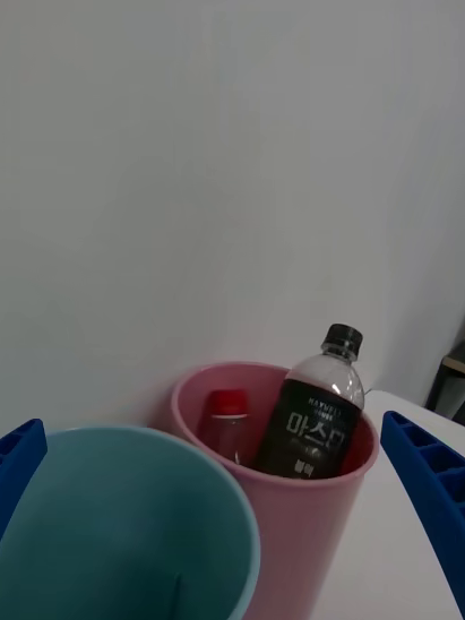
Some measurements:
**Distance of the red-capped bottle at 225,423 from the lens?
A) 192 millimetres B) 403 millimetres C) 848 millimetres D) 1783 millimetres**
B

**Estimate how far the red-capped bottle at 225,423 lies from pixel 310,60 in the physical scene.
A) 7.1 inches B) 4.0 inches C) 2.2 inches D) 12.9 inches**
D

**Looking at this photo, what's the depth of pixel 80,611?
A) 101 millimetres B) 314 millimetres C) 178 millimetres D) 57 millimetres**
B

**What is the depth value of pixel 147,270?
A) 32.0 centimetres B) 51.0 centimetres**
A

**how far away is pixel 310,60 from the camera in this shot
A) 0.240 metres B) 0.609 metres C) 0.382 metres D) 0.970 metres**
C

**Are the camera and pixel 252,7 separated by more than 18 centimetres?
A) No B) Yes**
B

